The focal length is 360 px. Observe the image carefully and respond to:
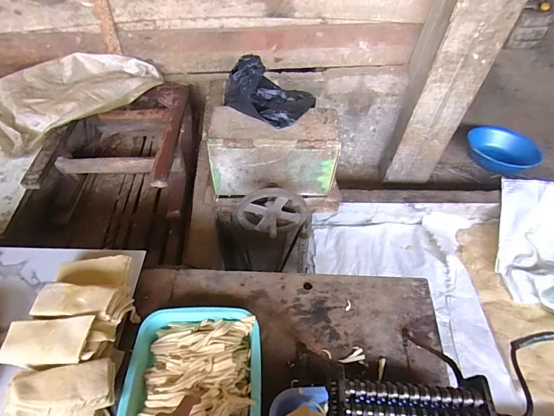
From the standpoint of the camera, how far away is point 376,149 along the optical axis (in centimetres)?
200.0

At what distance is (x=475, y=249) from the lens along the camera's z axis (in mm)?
1704

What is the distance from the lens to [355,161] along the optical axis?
6.735 feet

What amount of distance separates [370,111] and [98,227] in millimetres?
1337

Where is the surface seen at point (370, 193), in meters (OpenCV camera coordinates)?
(0.449, -0.071, 1.708)

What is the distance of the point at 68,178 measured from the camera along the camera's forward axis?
130.0cm

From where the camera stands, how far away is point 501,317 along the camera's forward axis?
1518 mm

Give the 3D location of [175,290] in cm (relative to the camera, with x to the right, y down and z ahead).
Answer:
(-21.0, 16.9, 73.2)

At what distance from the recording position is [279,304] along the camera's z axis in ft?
2.35

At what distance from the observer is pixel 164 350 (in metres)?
0.64

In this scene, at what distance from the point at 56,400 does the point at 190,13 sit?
1.41 metres

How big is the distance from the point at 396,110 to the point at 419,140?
0.633 ft

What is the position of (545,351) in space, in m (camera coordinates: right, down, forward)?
(1.086, 0.582, 1.438)

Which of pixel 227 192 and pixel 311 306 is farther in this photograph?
pixel 227 192

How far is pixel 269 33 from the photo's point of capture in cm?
152.6

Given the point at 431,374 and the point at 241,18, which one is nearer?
the point at 431,374

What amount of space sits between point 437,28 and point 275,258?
1.10 meters

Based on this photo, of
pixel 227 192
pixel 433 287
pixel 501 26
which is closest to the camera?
pixel 227 192

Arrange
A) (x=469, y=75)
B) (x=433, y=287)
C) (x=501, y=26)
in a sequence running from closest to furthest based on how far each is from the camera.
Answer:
(x=501, y=26) → (x=469, y=75) → (x=433, y=287)

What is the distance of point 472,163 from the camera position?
2161 mm

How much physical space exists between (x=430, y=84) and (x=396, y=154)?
405 millimetres

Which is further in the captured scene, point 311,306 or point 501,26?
point 501,26

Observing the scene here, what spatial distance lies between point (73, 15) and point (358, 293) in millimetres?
1508
